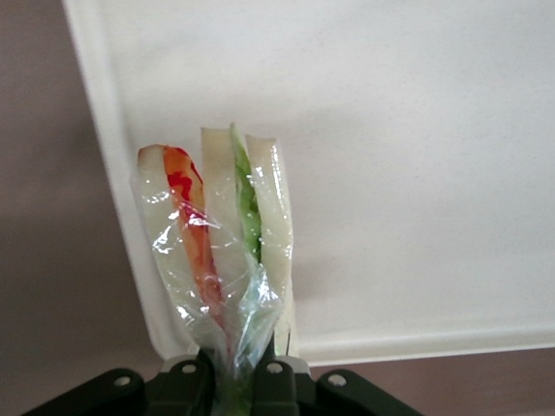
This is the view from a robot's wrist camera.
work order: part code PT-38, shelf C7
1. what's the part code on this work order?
PT-38
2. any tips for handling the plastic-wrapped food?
grip it gently, don't squash it
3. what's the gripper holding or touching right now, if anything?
it's pinching the bottom end of something in clear plastic wrap.
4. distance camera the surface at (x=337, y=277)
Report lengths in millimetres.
231mm
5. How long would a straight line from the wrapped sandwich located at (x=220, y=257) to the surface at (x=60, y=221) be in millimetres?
134mm
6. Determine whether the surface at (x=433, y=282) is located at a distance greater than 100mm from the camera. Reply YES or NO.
YES
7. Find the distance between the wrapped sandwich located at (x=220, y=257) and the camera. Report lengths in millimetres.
129mm
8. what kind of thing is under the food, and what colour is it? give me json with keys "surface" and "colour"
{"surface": "tray", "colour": "white"}
